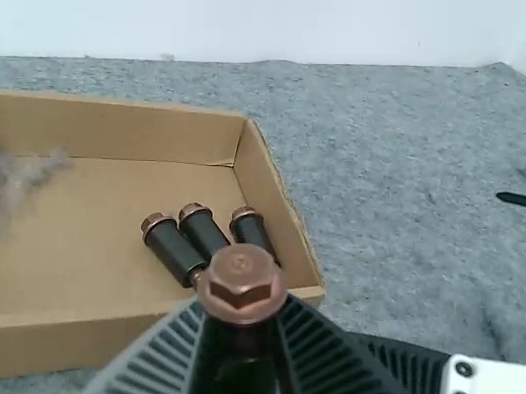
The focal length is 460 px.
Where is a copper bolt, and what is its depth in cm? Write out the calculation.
Pixel: (237, 284)
Endpoints: (215, 317), (270, 255)
Apparent size = √((270 - 215)² + (317 - 255)²) = 83 px
Real size ≈ 2.2 cm
Depth = focal length · real size / apparent size = 460 · 2.2 / 83 = 12.2 cm
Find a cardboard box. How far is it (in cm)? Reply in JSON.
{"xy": [115, 130], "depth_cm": 31.6}
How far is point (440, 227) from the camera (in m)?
0.377
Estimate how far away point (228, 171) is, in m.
0.360
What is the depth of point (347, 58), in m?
0.561
